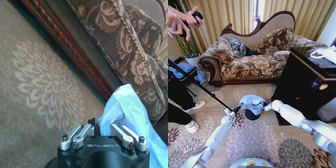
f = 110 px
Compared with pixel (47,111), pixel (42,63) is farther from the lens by 4.6 inches.
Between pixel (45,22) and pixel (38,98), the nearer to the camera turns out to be pixel (38,98).
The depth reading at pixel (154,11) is 58.6 inches.
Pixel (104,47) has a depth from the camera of 25.6 inches.
